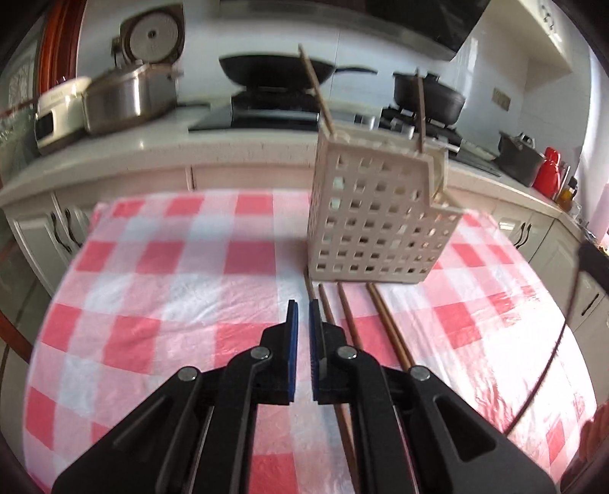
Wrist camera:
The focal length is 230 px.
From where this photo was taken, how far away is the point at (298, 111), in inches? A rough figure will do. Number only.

20

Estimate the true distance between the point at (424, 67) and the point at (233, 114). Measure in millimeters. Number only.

881

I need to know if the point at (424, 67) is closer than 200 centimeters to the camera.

Yes.

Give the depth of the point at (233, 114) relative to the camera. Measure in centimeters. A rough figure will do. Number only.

46

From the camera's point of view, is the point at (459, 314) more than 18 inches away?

No.

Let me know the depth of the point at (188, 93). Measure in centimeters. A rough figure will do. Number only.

69

